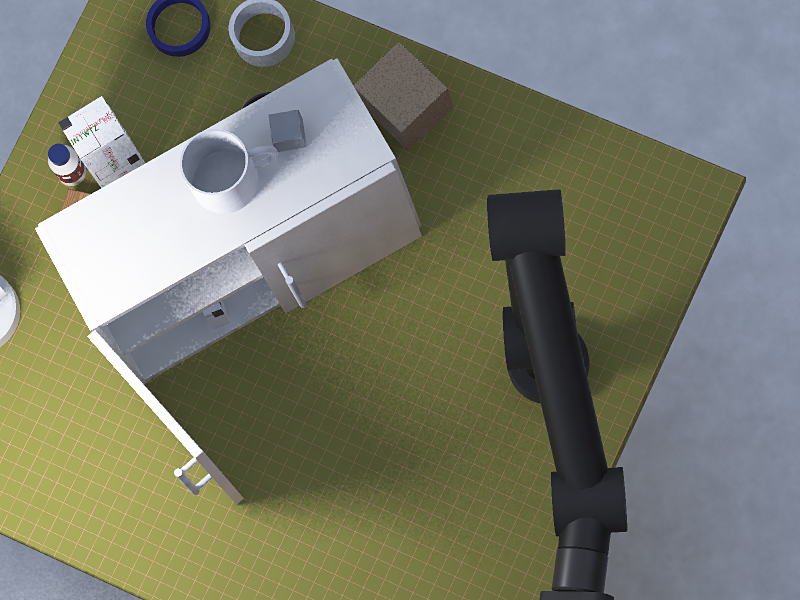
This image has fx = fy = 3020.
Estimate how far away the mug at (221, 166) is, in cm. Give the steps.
Actual size ≈ 11.2 cm
Edges: (185, 146), (256, 187)
Size in the image = √((256 − 185)² + (187 − 146)²) = 82 px
Depth = focal length × actual size / size in the image = 3020 × 11.2 / 82 = 412.5 cm
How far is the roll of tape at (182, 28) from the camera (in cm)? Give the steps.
Actual size ≈ 9.4 cm
Edges: (146, 28), (209, 28)
Size in the image = 209 − 146 = 63 px
Depth = focal length × actual size / size in the image = 3020 × 9.4 / 63 = 450.6 cm
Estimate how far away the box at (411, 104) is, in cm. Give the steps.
Actual size ≈ 12.5 cm
Edges: (373, 66), (433, 125)
Size in the image = √((433 − 373)² + (125 − 66)²) = 84 px
Depth = focal length × actual size / size in the image = 3020 × 12.5 / 84 = 449.4 cm
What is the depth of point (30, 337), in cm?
440.3
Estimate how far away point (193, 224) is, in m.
4.07
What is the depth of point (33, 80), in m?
5.46
